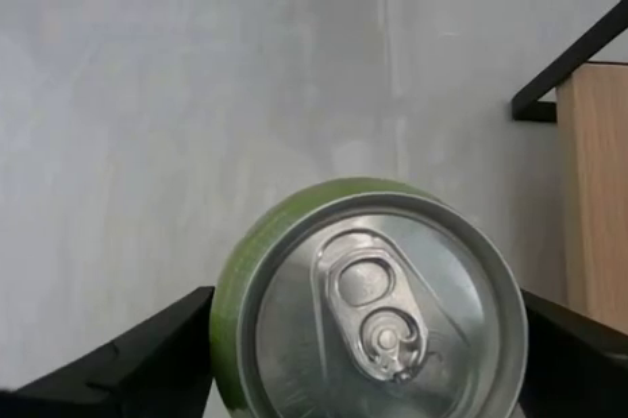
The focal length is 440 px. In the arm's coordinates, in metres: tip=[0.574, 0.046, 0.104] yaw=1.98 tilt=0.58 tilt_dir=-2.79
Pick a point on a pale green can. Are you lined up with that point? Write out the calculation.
Pale green can: pixel (368, 331)
Where the gripper would land: (362, 318)
Error right in the picture ~ -0.002 m
Error up in the picture ~ -0.004 m
Picture right, in the arm's axes = (cos(yaw), sin(yaw)) = (cos(1.98), sin(1.98)) = (-0.398, 0.917)
Picture up, in the arm's axes = (-sin(yaw), cos(yaw)) = (-0.917, -0.398)
Move = error right * picture right + error up * picture up = -0.002 * (-0.398, 0.917) + (-0.004) * (-0.917, -0.398) = (0.004, 0.000) m
Target = tip + move = (0.574, 0.046) + (0.004, 0.000) = (0.578, 0.046) m
Distance to move = sqrt(0.004**2 + 0.000**2) = 0.004 m
Lined up (within 0.02 m)? 0.004 < 0.02, so yes
